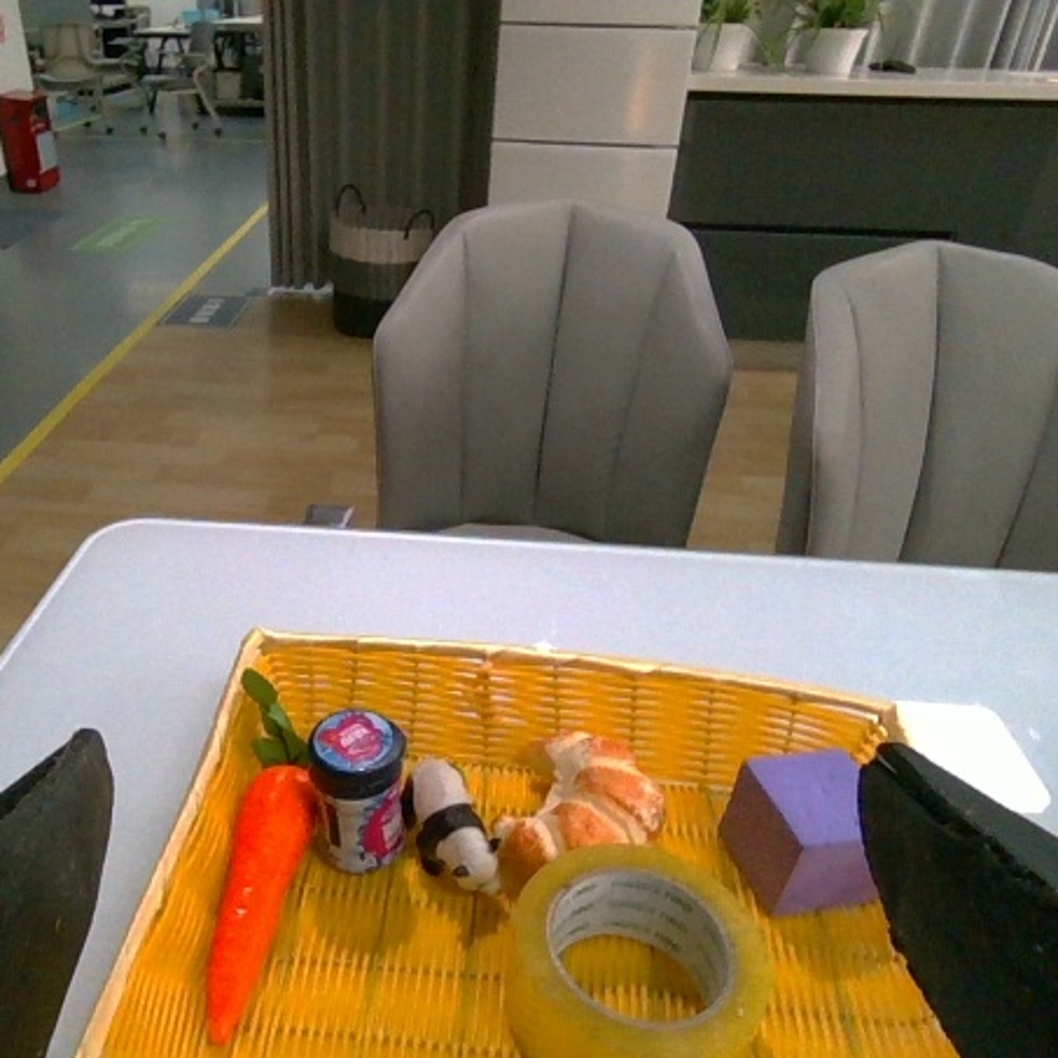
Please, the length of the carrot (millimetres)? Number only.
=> 136
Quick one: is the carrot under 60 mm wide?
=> yes
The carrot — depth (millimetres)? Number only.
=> 480
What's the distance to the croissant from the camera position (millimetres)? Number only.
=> 485
